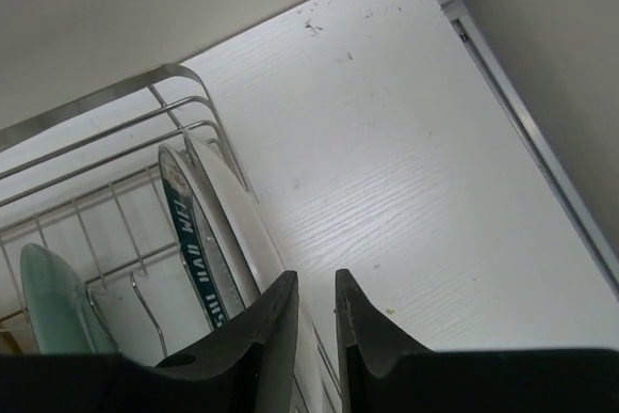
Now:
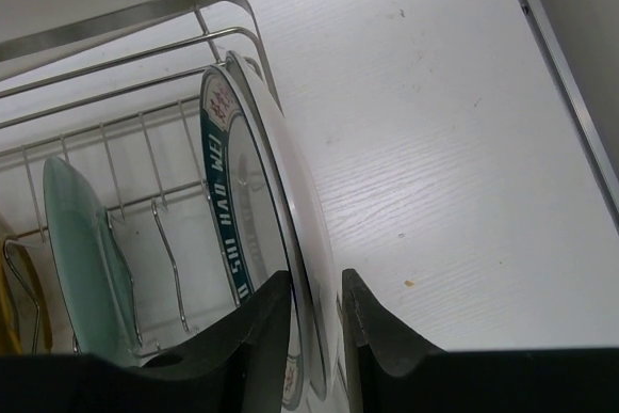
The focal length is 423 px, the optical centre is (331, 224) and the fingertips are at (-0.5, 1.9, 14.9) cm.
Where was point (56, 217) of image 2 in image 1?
[36, 301]
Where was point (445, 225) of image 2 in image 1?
[417, 251]
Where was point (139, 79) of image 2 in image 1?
[107, 152]
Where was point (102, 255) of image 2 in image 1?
[85, 331]
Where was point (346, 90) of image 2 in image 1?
[306, 134]
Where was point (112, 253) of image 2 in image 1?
[96, 327]
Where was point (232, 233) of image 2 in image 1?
[211, 288]
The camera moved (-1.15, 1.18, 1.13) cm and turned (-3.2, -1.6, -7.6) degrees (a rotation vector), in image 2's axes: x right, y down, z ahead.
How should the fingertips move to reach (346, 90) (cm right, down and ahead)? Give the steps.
Same point in image 1: (306, 134)
Lens distortion: small, but there's too little parallax to triangulate reliably
Depth: about 33.5 cm
Right of the camera = (x - centre x) * depth / focal length = (346 - 331) * 33.5 / 423 = 1.2 cm
Down from the camera = (y - centre y) * depth / focal length = (90 - 224) * 33.5 / 423 = -10.6 cm
Offset = (right, down, depth) - fingertips = (1.2, -10.6, 33.5) - (-0.5, 1.9, 14.9) = (1.7, -12.5, 18.6) cm
Between the fingers? no
